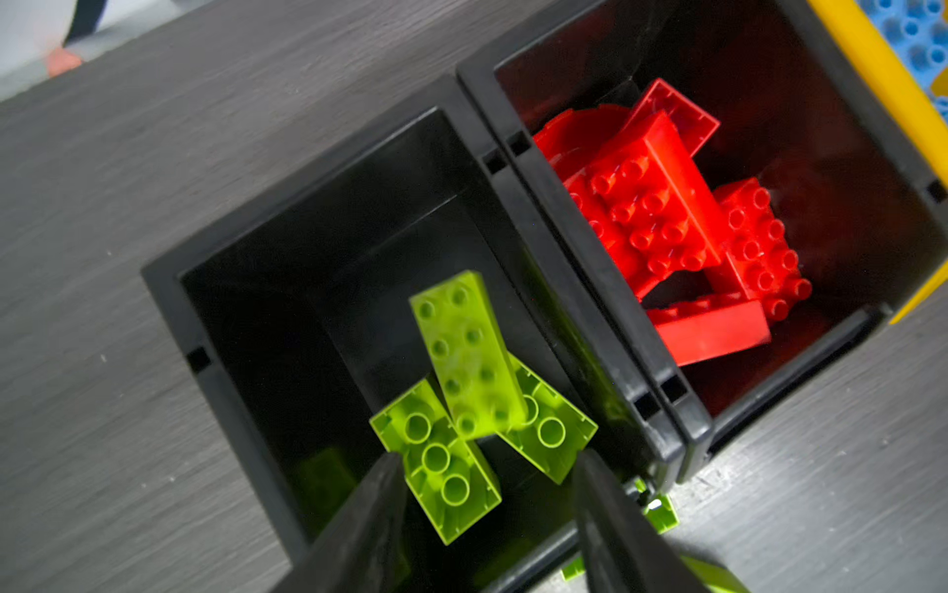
- Which way across the photo must the lime green brick at pixel (x=558, y=431) be dragged so that it reaches the red lego at pixel (x=709, y=328)? Answer right or left.
- right
- which way does the black bin at pixel (x=752, y=58) move in the image to get to the lime green brick at pixel (x=558, y=431), up or down?
- down
- If the black bin at pixel (x=752, y=58) were picked up and set down at the lime green lego at pixel (x=449, y=474), which way would it have moved across the image: left or right?
- left
